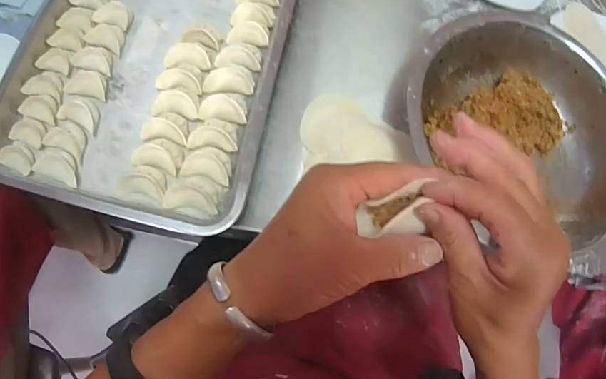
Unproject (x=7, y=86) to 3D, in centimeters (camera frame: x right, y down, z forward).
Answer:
(-37.1, -12.5, 44.9)

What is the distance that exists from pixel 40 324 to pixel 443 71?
1.109 metres

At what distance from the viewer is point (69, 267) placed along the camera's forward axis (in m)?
1.032

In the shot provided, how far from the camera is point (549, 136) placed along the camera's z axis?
0.464 metres

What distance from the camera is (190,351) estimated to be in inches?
9.32

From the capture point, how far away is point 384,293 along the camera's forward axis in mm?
514

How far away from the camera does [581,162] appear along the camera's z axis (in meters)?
0.455

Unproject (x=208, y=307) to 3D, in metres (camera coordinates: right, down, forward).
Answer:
(-0.051, 0.065, 0.230)

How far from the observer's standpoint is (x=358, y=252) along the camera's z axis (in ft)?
0.744

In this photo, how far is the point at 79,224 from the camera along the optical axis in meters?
0.789

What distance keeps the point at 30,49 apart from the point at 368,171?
1.576 ft

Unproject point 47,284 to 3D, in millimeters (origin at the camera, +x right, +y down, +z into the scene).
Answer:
(-675, 260, 1006)

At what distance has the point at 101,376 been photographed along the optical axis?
0.825ft

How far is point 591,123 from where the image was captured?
17.70 inches
